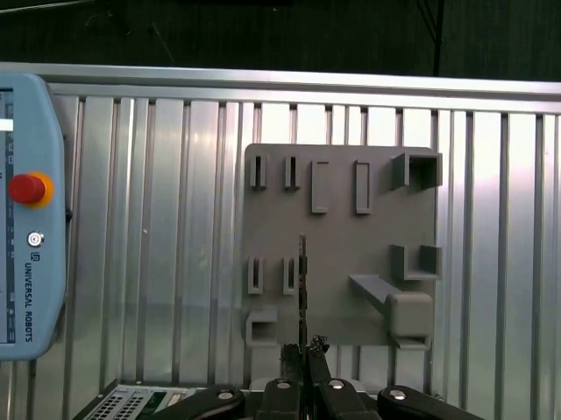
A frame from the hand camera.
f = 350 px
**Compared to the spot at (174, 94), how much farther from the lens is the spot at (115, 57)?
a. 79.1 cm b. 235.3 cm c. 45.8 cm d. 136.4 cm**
a.

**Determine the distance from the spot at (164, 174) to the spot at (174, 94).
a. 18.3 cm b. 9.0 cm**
b.

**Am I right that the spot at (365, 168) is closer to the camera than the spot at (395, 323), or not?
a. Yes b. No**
b.

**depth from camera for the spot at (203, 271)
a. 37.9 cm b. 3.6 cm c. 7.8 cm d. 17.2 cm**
a.

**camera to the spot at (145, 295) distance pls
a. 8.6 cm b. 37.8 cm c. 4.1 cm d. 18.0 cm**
b.

